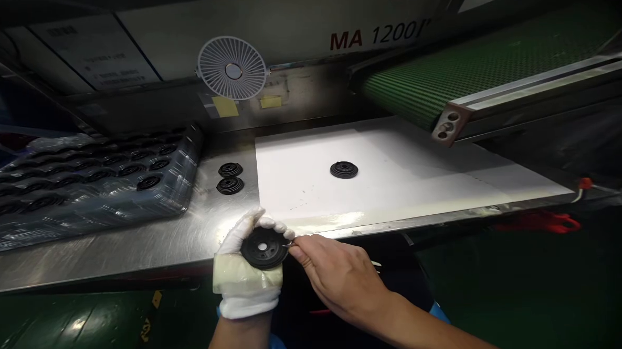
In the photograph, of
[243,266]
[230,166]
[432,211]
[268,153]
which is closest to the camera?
[243,266]

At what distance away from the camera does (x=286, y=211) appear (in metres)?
0.325

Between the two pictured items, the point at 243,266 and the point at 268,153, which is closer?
the point at 243,266

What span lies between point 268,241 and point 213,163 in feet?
1.229

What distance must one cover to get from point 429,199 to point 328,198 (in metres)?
0.185

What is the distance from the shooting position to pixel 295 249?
0.207 m

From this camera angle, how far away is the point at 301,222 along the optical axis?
308 millimetres

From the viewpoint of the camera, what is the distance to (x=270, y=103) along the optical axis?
0.560 m

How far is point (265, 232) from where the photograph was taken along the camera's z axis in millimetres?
226

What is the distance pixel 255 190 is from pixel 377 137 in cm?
41.6

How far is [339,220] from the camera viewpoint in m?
0.314

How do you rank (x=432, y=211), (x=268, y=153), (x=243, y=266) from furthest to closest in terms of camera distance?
1. (x=268, y=153)
2. (x=432, y=211)
3. (x=243, y=266)

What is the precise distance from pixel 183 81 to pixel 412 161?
74.9 centimetres

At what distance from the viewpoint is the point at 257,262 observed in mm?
197

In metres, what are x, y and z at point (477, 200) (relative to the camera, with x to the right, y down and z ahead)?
(0.299, 0.062, 0.356)

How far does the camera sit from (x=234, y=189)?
0.357 metres

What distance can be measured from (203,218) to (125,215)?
15.1 cm

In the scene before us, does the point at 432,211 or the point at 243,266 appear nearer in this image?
the point at 243,266

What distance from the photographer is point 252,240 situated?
0.696 feet

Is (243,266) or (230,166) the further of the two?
(230,166)

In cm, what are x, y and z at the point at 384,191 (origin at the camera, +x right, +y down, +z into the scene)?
(14.5, 4.5, 36.4)

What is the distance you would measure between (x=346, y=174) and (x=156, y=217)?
43.2 centimetres

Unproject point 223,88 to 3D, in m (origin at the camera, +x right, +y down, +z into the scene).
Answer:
(-0.209, -0.273, 0.366)
